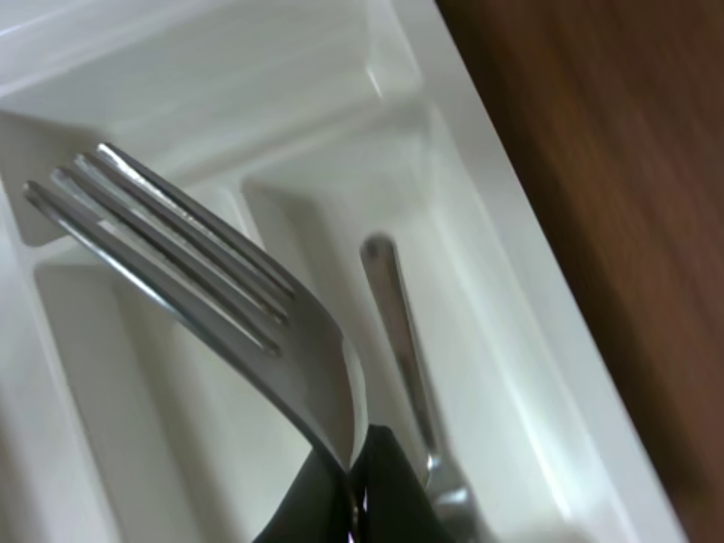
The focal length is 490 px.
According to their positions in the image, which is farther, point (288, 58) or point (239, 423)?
point (288, 58)

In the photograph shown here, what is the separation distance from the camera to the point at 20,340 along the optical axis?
26.2 cm

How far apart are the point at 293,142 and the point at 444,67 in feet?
0.261

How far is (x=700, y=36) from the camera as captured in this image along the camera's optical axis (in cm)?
28.3

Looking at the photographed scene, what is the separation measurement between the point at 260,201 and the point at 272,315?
6.35 inches

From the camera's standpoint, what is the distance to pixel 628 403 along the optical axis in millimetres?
256

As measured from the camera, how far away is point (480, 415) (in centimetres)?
25.5

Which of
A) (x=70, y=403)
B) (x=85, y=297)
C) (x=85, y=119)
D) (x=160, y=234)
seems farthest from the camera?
(x=85, y=119)

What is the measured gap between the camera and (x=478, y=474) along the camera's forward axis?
25.1cm

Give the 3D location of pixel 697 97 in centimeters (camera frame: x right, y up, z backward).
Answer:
(19.1, 9.9, -27.8)

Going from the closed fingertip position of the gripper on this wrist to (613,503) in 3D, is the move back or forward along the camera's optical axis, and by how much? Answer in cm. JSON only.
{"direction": "forward", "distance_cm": 11.0}

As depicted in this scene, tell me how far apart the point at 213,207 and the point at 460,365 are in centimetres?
14.9

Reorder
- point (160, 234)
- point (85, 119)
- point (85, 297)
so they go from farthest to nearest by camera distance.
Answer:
1. point (85, 119)
2. point (85, 297)
3. point (160, 234)

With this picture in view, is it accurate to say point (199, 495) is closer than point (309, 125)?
Yes

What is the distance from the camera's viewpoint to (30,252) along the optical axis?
22.2 centimetres

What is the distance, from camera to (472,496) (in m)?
0.249

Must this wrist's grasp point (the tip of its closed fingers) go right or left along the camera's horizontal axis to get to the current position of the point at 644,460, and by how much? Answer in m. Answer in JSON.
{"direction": "right", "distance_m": 0.121}

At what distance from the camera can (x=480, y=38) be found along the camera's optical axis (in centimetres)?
28.3

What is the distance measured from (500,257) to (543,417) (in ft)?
0.278

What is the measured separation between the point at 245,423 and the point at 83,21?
10.05 inches

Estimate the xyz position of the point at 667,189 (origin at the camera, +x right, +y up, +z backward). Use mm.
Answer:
(169, 46, -272)

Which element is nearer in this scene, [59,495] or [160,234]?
[160,234]

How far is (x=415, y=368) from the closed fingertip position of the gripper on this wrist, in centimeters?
16.6

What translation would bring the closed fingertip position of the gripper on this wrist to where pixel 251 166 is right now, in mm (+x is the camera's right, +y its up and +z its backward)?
(-51, 84, -135)

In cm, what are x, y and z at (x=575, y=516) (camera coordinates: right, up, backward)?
(10.5, -12.1, -24.2)

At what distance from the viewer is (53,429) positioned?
10.09 inches

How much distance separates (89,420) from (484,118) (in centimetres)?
22.8
